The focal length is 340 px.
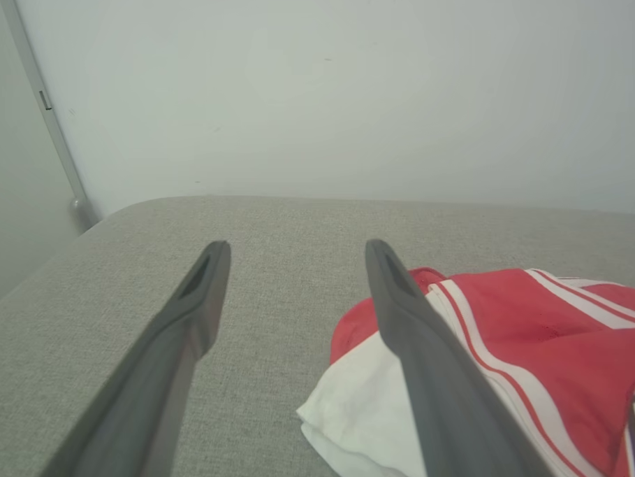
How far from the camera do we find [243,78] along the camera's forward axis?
59.3 centimetres

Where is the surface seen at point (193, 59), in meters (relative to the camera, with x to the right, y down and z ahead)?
(-0.219, -0.318, 0.584)

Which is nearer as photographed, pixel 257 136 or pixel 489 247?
pixel 489 247

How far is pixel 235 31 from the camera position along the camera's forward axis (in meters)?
0.55

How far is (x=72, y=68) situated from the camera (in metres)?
0.61

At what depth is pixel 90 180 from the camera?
0.75m

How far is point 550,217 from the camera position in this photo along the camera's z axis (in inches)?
16.27

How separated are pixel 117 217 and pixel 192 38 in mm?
342

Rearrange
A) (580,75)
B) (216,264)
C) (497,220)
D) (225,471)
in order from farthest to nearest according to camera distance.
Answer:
(580,75)
(497,220)
(225,471)
(216,264)

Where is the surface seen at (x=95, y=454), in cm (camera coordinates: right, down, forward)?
(-3.4, 3.3, 5.1)

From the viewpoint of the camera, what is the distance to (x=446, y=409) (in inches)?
2.47

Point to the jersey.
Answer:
(564, 335)

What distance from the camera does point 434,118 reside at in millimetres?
590

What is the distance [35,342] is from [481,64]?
0.67 metres

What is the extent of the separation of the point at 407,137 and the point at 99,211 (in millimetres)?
716

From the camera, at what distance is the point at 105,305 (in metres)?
0.29

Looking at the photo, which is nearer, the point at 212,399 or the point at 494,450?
the point at 494,450

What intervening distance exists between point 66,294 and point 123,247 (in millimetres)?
78
